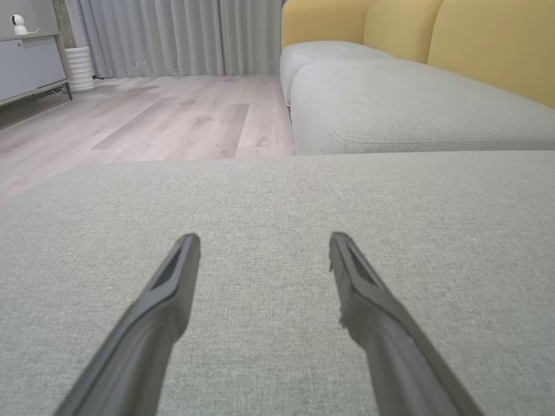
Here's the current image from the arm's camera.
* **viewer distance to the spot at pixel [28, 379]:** 0.16 metres.
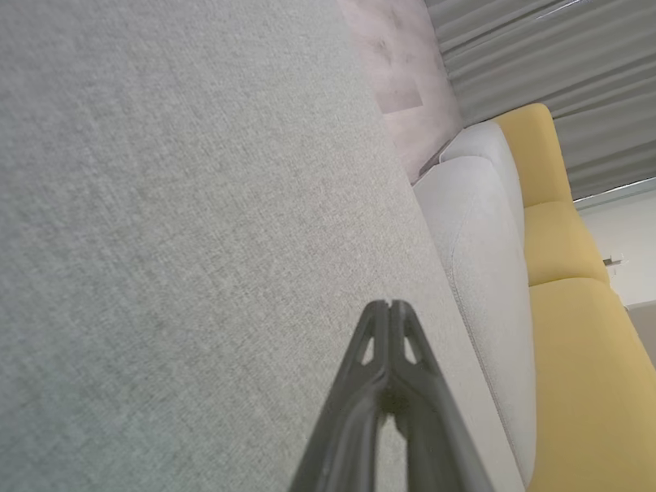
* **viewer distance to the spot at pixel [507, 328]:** 0.74 metres.
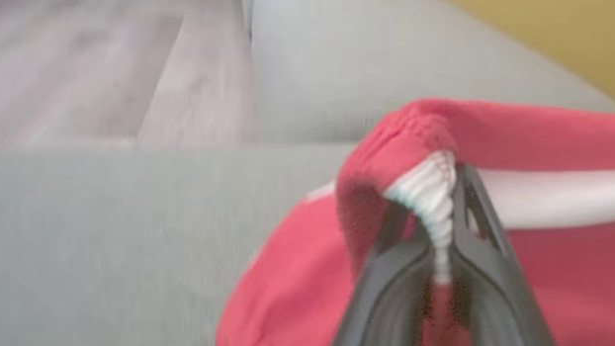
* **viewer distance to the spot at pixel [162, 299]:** 0.26 metres.
